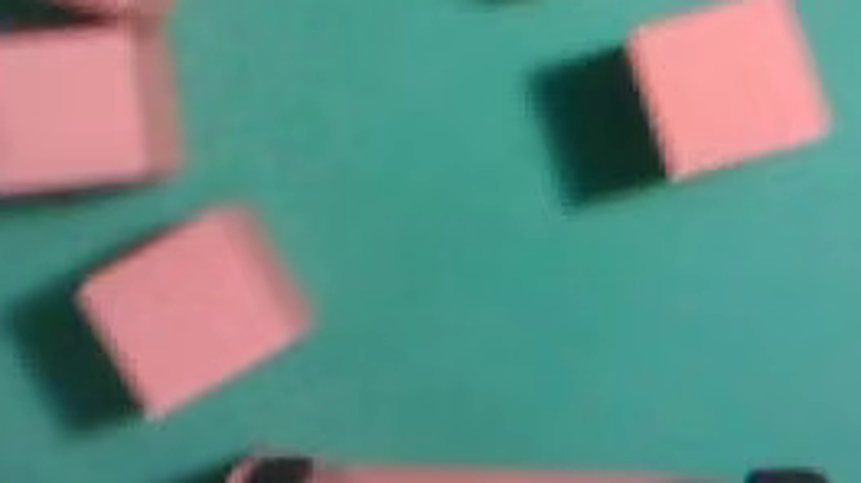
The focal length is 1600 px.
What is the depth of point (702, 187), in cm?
32.6
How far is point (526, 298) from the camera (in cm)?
32.4
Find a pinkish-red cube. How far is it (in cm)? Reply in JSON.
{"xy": [725, 73], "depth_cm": 30.2}
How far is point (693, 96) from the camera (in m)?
0.302
